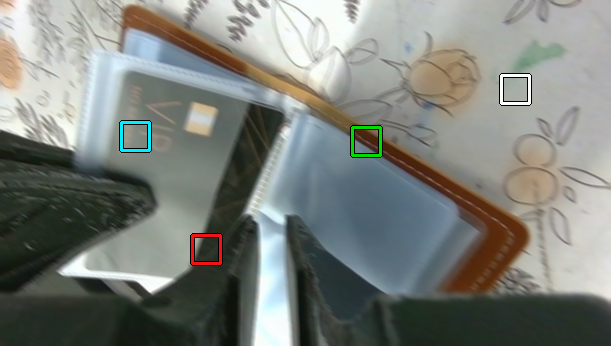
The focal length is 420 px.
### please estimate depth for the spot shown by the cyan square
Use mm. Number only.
133

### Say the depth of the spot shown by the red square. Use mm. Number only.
166

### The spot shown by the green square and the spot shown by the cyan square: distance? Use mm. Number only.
75

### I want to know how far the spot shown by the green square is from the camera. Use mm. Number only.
137

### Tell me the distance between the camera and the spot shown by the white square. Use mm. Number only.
117

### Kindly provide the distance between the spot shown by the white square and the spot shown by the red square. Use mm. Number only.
121

